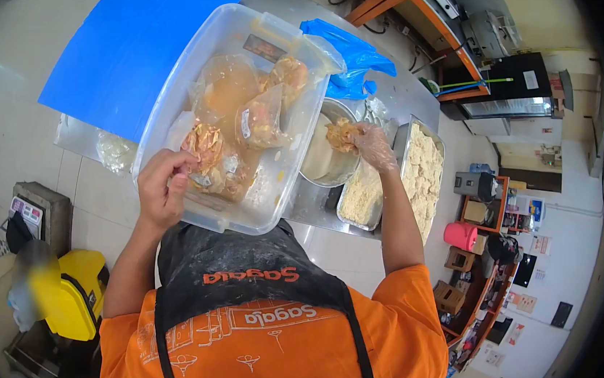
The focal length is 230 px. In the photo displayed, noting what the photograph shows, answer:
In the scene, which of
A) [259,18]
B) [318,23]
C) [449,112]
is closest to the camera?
[259,18]

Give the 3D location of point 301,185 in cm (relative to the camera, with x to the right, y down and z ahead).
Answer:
(-0.1, -1.1, 67.3)

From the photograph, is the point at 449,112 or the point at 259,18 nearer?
the point at 259,18

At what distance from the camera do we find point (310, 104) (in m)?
0.440

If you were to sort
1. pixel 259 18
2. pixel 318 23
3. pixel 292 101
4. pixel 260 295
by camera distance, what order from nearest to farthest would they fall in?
pixel 260 295
pixel 259 18
pixel 292 101
pixel 318 23

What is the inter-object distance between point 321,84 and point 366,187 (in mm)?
423

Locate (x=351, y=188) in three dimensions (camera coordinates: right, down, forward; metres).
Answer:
(0.160, 0.000, 0.715)

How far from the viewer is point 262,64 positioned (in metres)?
0.549

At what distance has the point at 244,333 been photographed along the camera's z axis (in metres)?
0.185

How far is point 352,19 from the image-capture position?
56.22 inches

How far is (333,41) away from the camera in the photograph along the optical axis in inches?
23.21

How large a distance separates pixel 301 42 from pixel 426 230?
2.761 ft

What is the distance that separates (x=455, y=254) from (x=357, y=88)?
2.994m

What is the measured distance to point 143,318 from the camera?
181 mm

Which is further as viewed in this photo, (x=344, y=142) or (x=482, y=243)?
(x=482, y=243)

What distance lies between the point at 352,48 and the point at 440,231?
264.3 centimetres

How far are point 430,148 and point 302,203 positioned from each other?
24.23 inches

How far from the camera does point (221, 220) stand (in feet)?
1.231

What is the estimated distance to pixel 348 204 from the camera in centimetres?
71.5

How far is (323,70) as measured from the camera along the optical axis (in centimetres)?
40.6

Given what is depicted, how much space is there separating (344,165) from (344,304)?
1.571ft

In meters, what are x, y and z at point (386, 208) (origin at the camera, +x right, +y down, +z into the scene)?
(0.188, 0.044, 0.474)

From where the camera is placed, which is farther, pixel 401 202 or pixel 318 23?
pixel 318 23
